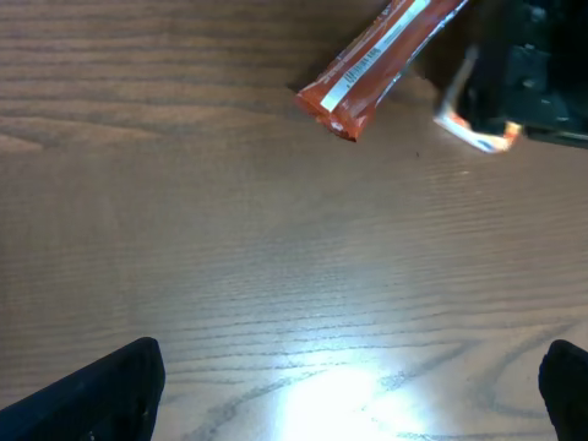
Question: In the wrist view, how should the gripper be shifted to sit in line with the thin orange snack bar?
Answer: Left by 0.6 centimeters / up by 3.0 centimeters.

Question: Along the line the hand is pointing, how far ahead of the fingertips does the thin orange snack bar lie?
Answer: 19.8 centimeters.

